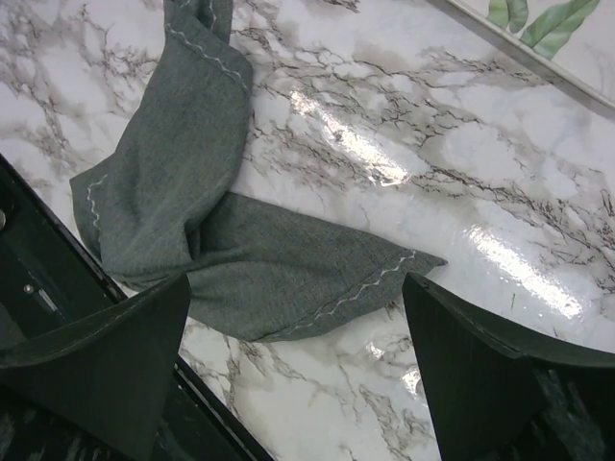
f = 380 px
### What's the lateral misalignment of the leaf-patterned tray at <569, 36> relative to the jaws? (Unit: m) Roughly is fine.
Right: 0.21 metres.

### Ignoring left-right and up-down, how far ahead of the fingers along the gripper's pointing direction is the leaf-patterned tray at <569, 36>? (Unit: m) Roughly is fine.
0.22 metres.

